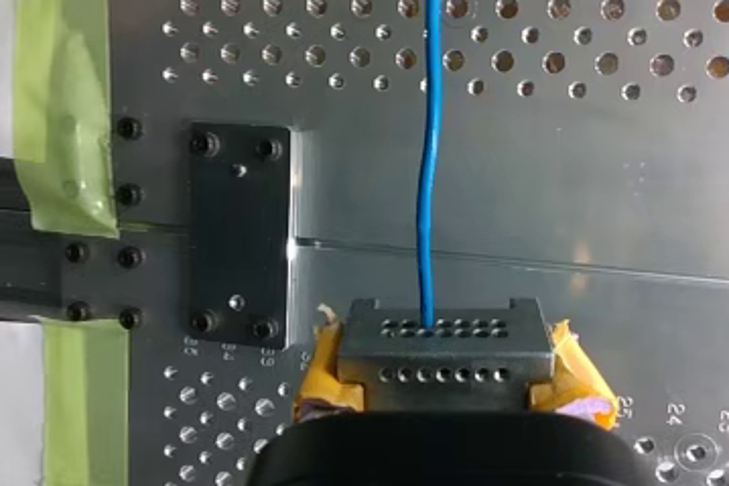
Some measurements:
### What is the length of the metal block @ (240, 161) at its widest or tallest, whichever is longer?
I'd say 0.097 m.

